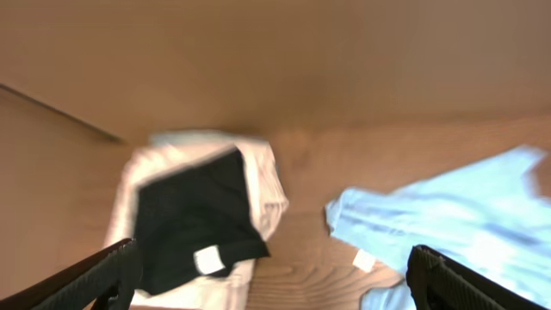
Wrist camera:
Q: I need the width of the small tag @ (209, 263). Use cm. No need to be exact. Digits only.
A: 3
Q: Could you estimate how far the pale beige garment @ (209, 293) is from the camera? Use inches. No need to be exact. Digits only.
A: 15
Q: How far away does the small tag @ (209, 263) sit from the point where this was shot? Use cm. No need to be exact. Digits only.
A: 37
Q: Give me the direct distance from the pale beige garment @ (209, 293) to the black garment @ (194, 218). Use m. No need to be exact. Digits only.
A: 0.11
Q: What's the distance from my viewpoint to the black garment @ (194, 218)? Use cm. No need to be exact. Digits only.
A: 39
